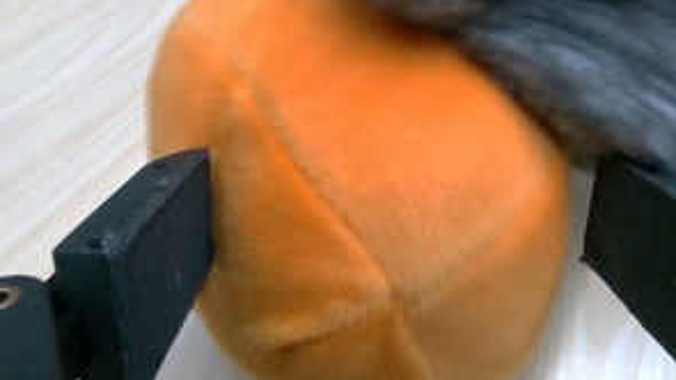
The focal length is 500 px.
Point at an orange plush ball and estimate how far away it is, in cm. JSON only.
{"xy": [388, 175], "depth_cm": 9.3}
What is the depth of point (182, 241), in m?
0.08
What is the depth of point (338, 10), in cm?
10.7
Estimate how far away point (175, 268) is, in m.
0.08
